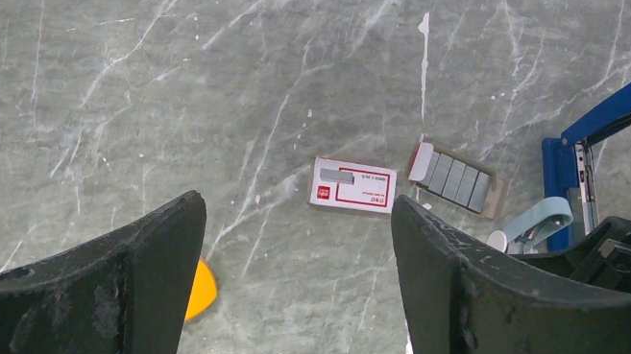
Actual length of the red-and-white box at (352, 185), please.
About 68 mm.
